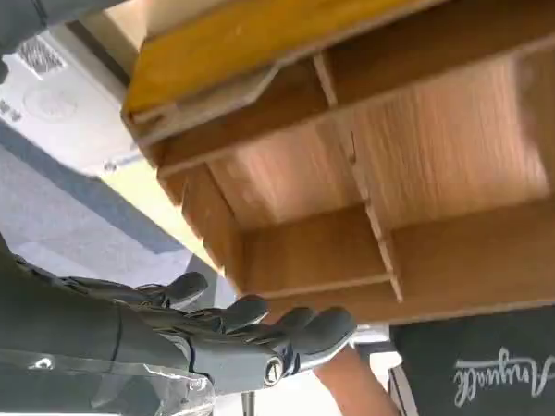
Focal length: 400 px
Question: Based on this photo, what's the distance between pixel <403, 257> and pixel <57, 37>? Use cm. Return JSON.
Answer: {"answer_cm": 22.9}

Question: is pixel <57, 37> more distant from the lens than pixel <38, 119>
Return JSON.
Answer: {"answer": false}

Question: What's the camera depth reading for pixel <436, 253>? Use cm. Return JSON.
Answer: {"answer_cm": 24.1}

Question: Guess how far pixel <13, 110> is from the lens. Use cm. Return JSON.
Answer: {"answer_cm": 23.2}

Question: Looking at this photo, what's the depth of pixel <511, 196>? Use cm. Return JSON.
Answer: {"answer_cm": 23.8}

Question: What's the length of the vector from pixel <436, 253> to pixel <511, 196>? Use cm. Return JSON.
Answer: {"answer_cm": 5.3}

